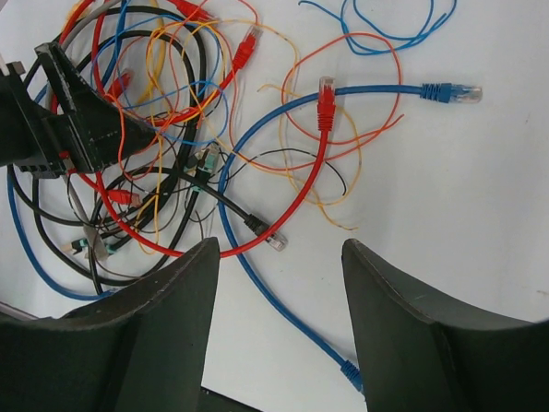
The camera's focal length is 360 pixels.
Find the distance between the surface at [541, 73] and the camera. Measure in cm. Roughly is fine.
26 cm

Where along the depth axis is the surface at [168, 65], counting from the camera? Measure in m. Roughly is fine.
0.39 m

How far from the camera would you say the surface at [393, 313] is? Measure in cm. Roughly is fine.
8 cm

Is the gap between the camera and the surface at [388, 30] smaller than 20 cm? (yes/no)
No

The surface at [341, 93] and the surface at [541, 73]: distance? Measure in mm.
147 mm

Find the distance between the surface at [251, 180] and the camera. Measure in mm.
346 mm

